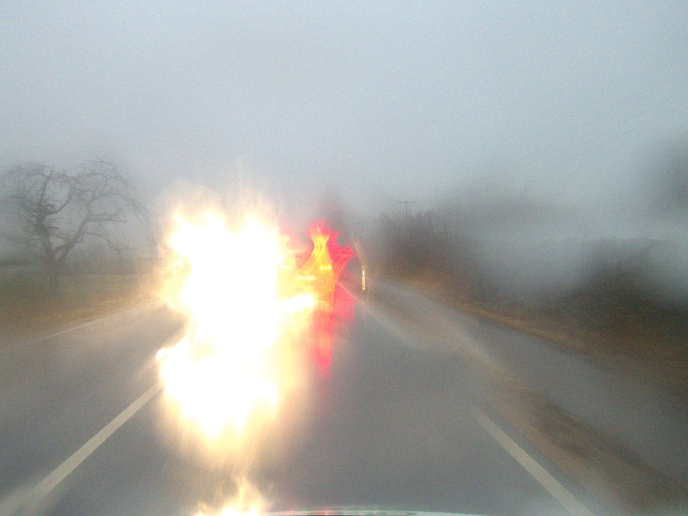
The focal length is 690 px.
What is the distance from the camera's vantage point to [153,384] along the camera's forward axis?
25.1 ft

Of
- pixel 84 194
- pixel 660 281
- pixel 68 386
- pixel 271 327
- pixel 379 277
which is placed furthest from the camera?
pixel 84 194

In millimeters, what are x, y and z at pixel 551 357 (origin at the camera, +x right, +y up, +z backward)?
(3508, -1599, -11849)

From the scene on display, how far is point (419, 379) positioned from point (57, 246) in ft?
123

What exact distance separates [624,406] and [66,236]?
115 feet

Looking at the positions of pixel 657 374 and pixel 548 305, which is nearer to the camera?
pixel 657 374

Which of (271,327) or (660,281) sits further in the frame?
(271,327)

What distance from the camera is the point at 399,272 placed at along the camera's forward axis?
157ft

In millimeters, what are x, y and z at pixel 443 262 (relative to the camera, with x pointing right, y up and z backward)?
(4935, -205, -34584)

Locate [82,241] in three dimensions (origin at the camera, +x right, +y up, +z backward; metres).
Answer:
(-15.23, 0.90, -40.05)

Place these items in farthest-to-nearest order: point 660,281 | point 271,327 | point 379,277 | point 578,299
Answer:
point 379,277
point 271,327
point 578,299
point 660,281

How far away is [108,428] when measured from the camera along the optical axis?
614 centimetres

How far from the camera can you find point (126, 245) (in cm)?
4488

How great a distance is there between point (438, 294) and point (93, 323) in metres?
16.4

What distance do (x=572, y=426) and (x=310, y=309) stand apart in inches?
483

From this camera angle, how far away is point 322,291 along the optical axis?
18.9m

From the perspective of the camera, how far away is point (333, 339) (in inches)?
738

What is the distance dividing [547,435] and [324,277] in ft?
41.9

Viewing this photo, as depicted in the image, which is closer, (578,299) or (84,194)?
(578,299)

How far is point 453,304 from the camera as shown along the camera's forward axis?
2431 cm

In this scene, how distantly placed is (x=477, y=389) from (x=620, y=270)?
6.48 meters

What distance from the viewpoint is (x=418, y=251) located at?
44.8 meters

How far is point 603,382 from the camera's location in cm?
959
